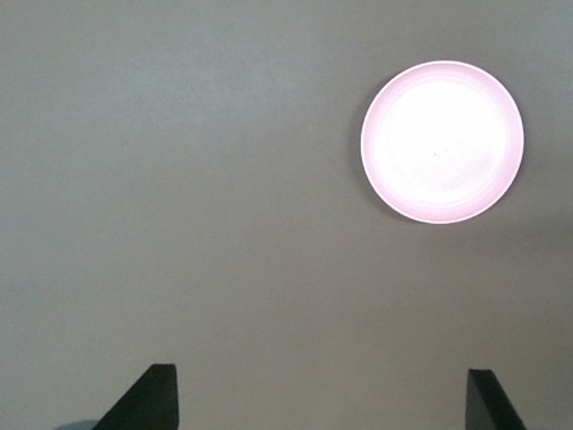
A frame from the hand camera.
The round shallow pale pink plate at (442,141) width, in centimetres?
20.1 cm

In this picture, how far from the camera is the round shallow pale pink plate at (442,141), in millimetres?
621 mm

